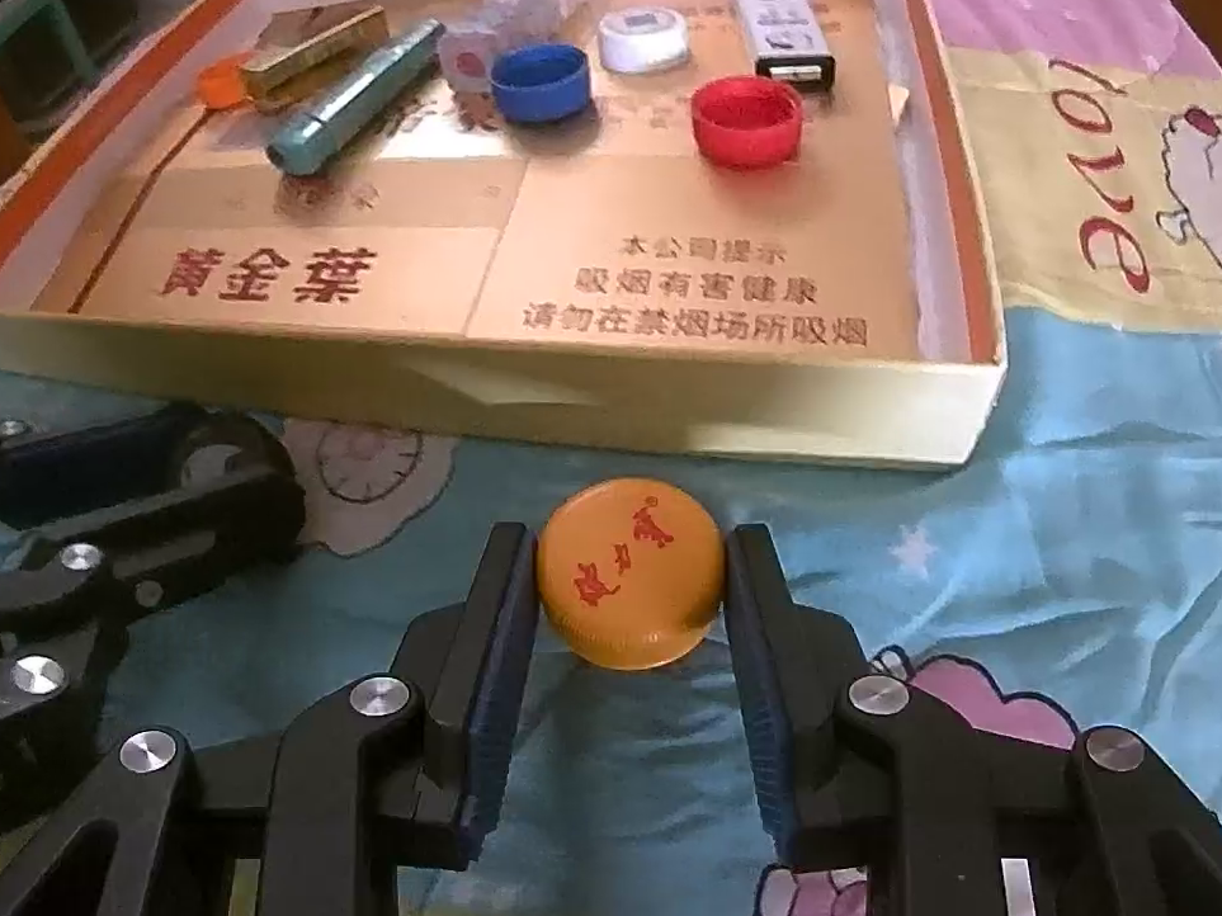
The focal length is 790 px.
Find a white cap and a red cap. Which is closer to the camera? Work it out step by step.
White cap: at (640, 38), depth ≈ 23.4 cm
Red cap: at (746, 118), depth ≈ 21.1 cm
Depths: 21.1 < 23.4
Closer: red cap
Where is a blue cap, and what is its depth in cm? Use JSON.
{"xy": [541, 84], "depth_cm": 23.4}
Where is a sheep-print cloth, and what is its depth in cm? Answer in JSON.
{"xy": [1197, 530], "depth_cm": 12.5}
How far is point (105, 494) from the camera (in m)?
0.135
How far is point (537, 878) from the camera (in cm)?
10.4
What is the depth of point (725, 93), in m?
0.210
